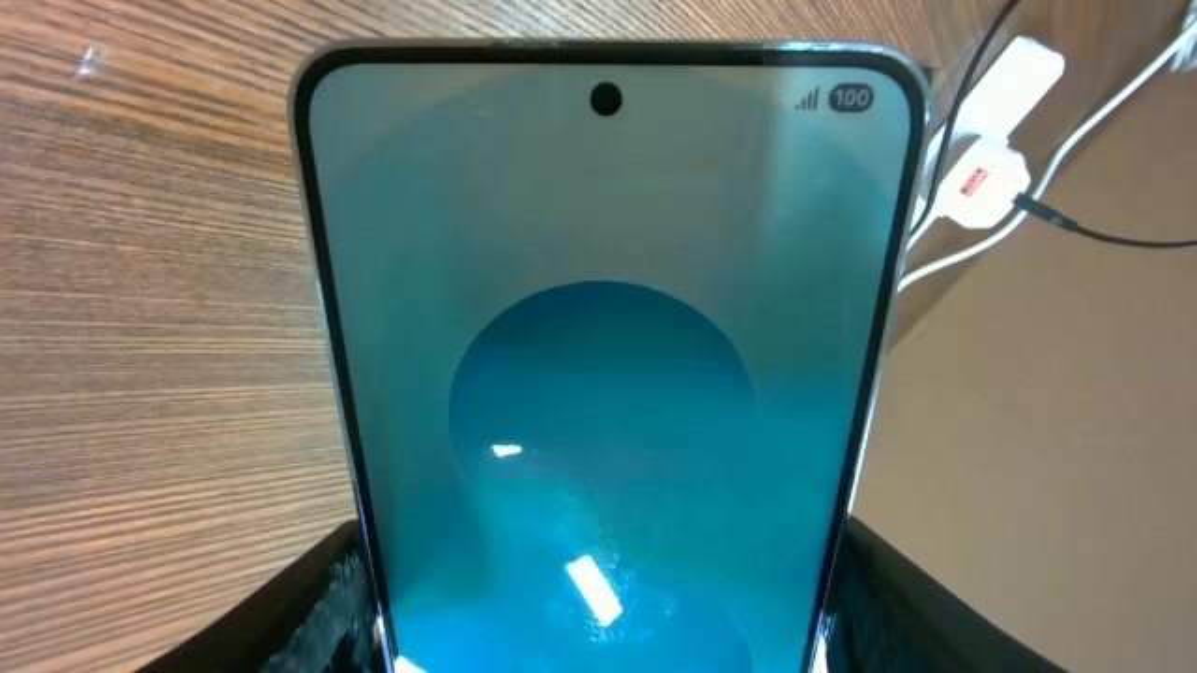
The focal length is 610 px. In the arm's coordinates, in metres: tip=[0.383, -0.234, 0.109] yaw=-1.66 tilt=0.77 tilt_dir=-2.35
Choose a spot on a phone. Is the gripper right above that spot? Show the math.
Phone: at (608, 214)
Going straight down, the gripper lands at: (593, 552)
Error right in the picture ≈ 0.014 m
Error up in the picture ≈ 0.050 m
Picture right, in the arm's axes = (cos(yaw), sin(yaw)) = (cos(-1.66), sin(-1.66)) = (-0.089, -0.996)
Picture up, in the arm's axes = (-sin(yaw), cos(yaw)) = (0.996, -0.089)
Move = error right × picture right + error up × picture up = 0.014 × (-0.089, -0.996) + 0.050 × (0.996, -0.089) = (0.049, -0.018) m
Goal = tip + move = (0.383, -0.234) + (0.049, -0.018) = (0.432, -0.252) m
Distance to move = √(0.049² + (-0.018)²) = 0.052 m
Lined up (within 0.02 m)? 0.052 ≥ 0.02, so no
